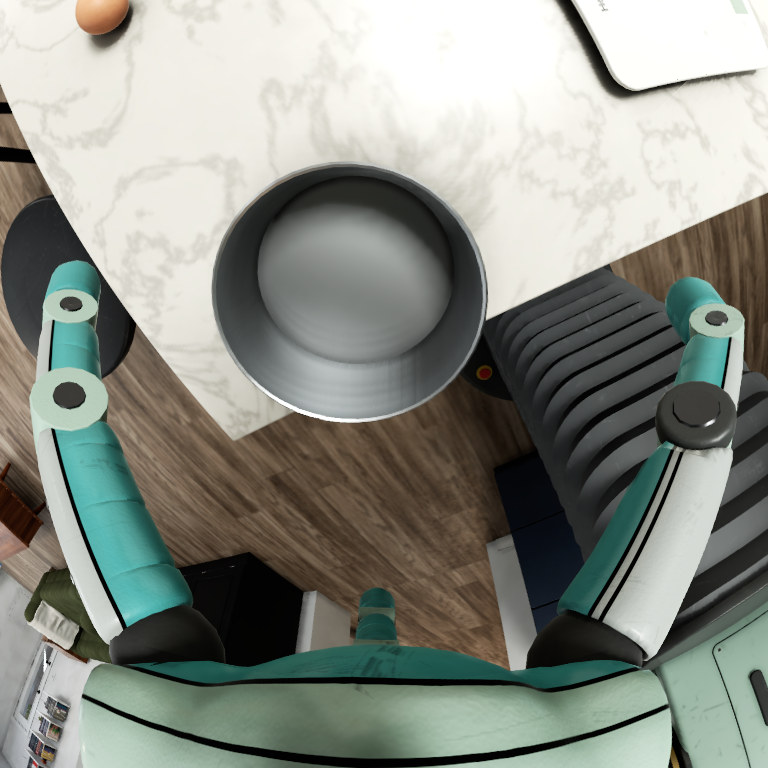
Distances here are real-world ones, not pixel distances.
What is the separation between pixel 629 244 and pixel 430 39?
21.5 cm

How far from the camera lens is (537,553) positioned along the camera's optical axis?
43.99 inches

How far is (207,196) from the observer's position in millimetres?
231

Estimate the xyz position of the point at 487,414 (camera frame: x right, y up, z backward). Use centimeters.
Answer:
(40.9, -12.1, -145.7)

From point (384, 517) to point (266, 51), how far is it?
6.023ft

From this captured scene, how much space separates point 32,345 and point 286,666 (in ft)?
2.54

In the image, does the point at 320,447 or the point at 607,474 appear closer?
the point at 607,474

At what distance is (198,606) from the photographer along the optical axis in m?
1.77

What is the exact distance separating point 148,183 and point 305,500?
167.3cm

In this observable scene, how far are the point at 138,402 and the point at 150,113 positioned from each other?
1566mm

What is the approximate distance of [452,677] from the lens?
0.080ft

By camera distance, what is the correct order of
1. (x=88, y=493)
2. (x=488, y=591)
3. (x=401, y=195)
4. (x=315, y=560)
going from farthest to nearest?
(x=488, y=591) → (x=315, y=560) → (x=401, y=195) → (x=88, y=493)

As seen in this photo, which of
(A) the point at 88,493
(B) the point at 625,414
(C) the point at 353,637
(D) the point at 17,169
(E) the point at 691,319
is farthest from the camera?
(C) the point at 353,637

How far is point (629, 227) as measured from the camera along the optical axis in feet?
0.78

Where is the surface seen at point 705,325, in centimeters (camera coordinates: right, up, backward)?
(8.0, 1.5, -7.0)

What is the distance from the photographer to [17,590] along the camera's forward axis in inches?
124.58

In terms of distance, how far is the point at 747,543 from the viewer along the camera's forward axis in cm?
19.0

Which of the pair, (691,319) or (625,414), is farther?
(625,414)

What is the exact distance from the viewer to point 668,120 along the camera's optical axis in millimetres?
187

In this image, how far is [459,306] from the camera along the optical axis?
0.820ft

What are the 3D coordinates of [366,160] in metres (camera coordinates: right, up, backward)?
(-0.012, 0.150, -0.223)

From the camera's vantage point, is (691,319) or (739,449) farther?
(739,449)

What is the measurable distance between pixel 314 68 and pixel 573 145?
0.19 m
